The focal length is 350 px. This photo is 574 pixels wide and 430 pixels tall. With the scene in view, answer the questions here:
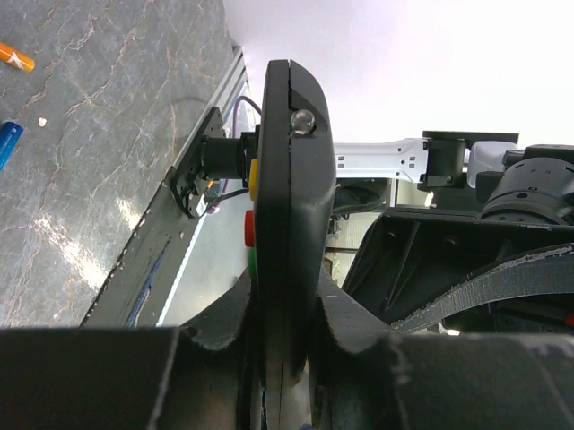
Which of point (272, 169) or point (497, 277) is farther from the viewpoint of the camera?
point (497, 277)

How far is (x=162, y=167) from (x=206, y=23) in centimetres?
26.4

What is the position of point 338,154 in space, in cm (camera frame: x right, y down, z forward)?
(6.5, -8.7, 49.7)

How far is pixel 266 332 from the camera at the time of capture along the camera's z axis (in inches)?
3.13

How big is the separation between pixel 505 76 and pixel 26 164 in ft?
2.597

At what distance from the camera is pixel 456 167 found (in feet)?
1.643

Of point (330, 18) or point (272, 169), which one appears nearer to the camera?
point (272, 169)

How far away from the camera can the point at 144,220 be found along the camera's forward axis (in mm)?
404

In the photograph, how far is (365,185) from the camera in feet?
5.565

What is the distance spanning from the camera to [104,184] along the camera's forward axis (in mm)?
334

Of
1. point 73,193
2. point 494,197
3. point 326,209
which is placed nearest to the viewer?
point 326,209

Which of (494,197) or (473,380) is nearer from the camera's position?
(473,380)

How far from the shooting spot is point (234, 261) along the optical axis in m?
0.740

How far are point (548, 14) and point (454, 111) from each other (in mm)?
218

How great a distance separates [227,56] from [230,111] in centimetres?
9.7

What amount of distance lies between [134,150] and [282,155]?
36.0 centimetres

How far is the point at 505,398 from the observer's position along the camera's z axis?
0.099ft

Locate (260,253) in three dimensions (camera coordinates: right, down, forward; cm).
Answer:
(-0.6, 0.7, 6.4)

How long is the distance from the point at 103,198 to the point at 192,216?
0.598ft

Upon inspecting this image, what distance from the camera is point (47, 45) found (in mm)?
263

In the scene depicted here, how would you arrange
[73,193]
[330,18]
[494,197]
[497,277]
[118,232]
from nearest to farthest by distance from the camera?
1. [497,277]
2. [494,197]
3. [73,193]
4. [118,232]
5. [330,18]

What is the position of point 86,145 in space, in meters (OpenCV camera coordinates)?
(-0.182, -0.062, 0.307)

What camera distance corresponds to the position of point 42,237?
0.267 meters
